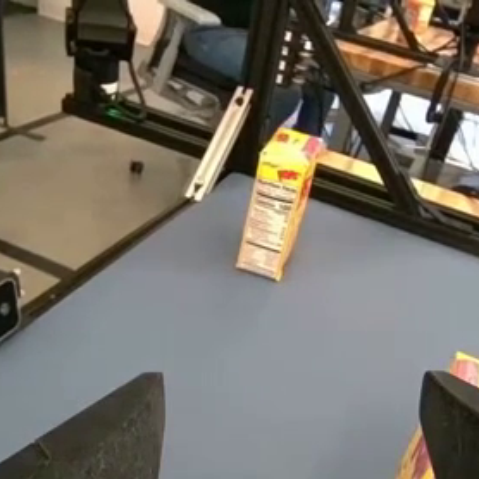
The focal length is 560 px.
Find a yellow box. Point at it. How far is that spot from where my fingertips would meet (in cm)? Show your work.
Where the fingertips would meet: at (308, 398), depth: about 10.9 cm
Yellow box: at (288, 155), depth: about 47.4 cm
Forward = object depth - fingertip depth = 47.4 - 10.9 = 36.5 cm
Right of the fingertips: about 1.9 cm
Down from the fingertips: about -14.5 cm
Straight-line distance = sqrt(forward^2 + right^2 + down^2) = sqrt(36.5^2 + 1.9^2 + (-14.5)^2) = 39.3 cm
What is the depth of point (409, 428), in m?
0.42
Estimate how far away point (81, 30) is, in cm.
70.3
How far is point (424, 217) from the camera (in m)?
0.67
